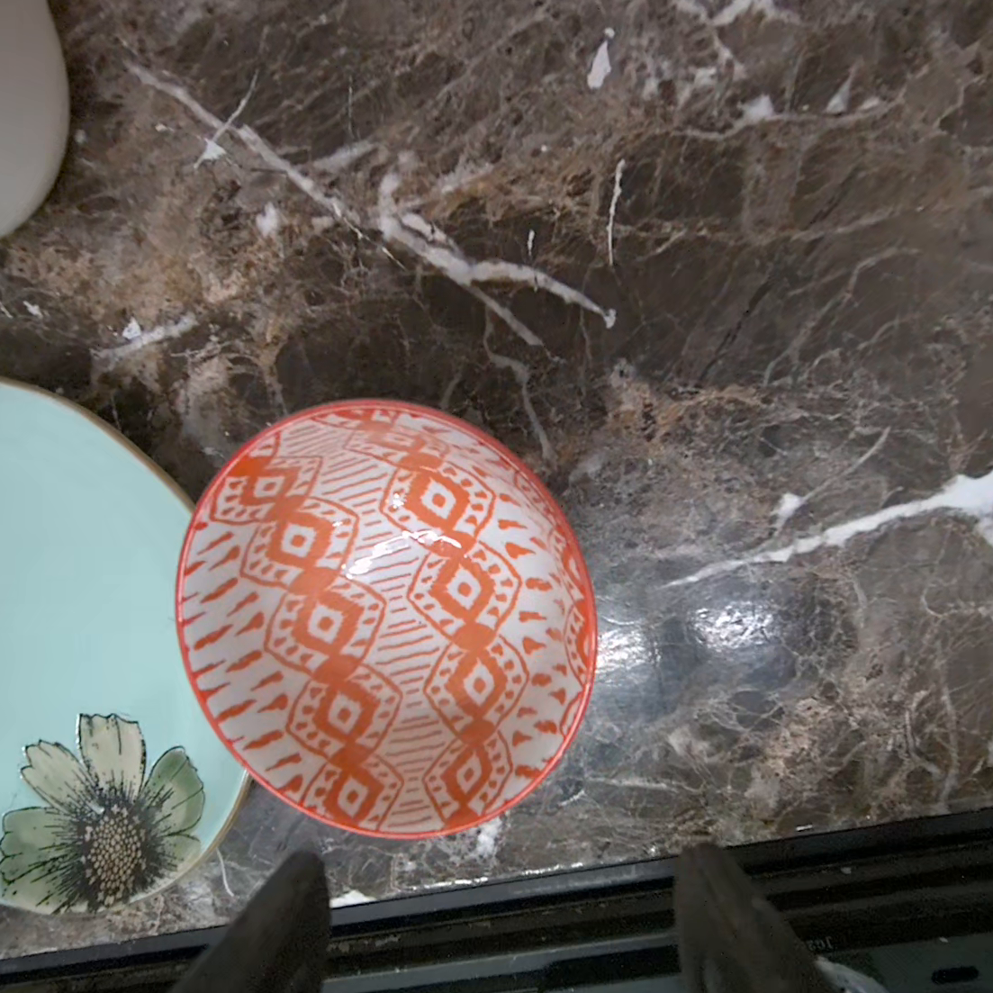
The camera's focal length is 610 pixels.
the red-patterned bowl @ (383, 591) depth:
0.189 metres
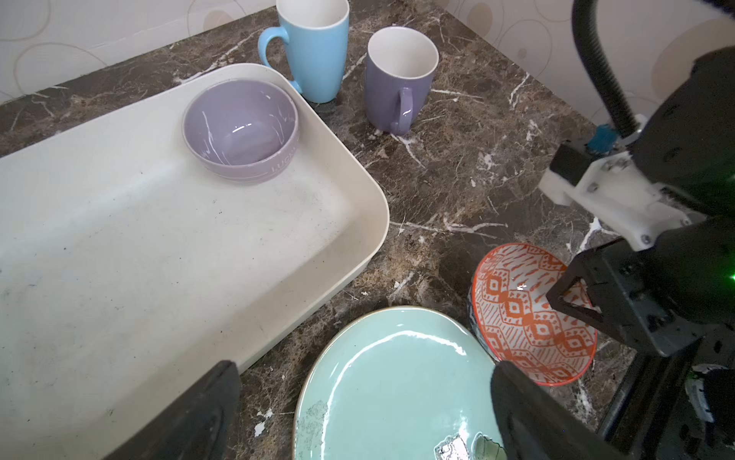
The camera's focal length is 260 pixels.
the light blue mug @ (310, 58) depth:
0.308 metres
